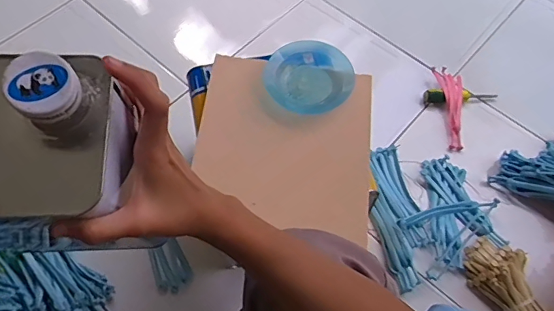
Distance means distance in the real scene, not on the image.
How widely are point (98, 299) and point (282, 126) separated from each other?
41.2 centimetres

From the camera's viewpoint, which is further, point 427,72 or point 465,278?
point 427,72

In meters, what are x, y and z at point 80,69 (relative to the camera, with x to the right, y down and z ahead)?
(-0.130, -0.057, 0.301)

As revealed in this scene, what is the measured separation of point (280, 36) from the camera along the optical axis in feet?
3.870

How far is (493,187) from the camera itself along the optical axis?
83.0 centimetres

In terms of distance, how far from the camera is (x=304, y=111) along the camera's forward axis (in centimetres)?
62.0

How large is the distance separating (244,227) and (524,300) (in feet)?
1.865

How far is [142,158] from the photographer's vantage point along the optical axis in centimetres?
30.0

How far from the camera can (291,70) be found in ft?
2.174

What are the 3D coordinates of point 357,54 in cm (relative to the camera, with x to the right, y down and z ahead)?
(18.9, -23.8, 104.8)

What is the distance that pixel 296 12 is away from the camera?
3.587 feet

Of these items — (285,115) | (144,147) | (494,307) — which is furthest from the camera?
(494,307)

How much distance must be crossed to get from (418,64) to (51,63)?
829mm

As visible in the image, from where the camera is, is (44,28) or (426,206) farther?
(44,28)

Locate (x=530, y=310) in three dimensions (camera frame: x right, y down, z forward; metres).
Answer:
(0.393, 0.239, 0.688)

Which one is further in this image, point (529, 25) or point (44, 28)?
point (529, 25)

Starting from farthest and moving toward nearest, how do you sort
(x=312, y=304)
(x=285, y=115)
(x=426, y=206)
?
(x=426, y=206) → (x=285, y=115) → (x=312, y=304)

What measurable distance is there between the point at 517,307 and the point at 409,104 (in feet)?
1.553

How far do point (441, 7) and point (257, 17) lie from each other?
53.3 cm

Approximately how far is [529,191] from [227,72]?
1.881 ft

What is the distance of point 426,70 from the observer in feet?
3.079

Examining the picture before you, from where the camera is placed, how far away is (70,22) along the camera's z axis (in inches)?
40.76

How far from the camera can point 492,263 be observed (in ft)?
2.388
